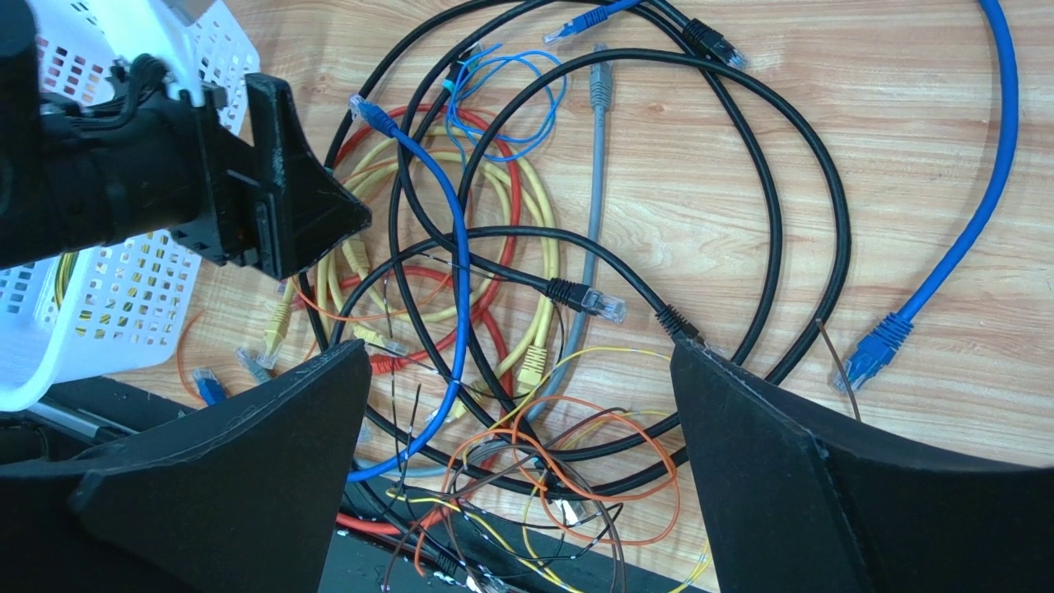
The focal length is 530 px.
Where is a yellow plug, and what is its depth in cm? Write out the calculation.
Pixel: (532, 371)
Endpoints: (521, 396), (542, 347)
Span in pixels = sqrt((542 - 521)^2 + (396 - 347)^2) = 53 px
Physical span ≈ 3.1 cm
Depth = focal length * physical span / span in pixels = 530 * 3.1 / 53 = 31.0 cm
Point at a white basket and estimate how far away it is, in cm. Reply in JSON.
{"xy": [111, 332], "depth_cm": 35.1}
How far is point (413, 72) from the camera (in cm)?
40.1
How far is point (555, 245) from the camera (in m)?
0.325
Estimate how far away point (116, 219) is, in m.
0.228
